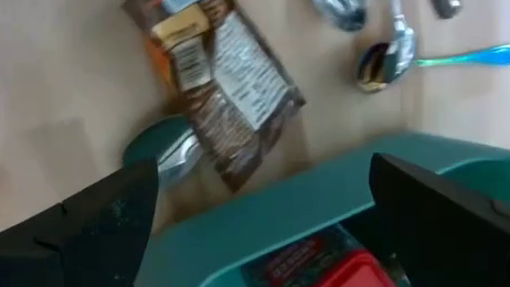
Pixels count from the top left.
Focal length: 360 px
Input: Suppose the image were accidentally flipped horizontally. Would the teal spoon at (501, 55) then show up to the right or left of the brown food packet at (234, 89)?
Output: left
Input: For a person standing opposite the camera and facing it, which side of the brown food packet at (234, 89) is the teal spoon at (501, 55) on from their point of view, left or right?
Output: left
